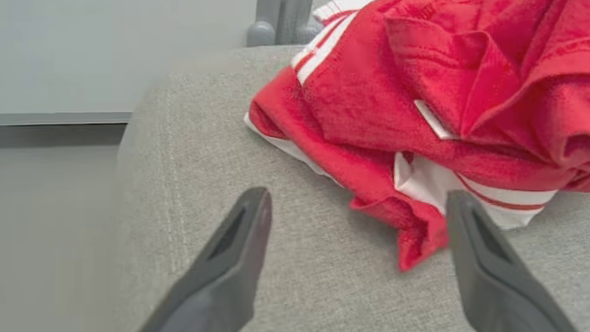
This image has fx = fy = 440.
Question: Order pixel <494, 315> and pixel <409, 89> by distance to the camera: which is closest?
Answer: pixel <494, 315>

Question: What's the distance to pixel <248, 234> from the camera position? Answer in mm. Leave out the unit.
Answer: 95

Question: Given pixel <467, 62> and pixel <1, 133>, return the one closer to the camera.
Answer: pixel <467, 62>

